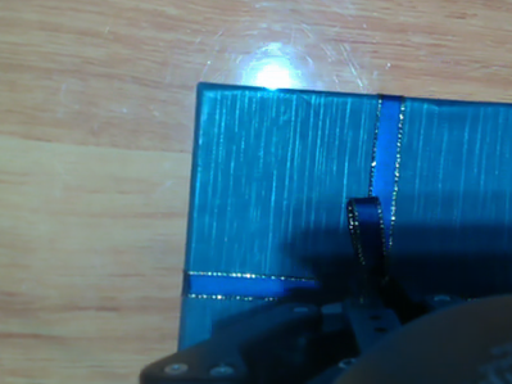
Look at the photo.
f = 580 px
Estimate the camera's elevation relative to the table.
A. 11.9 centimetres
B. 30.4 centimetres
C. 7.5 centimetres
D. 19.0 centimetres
B
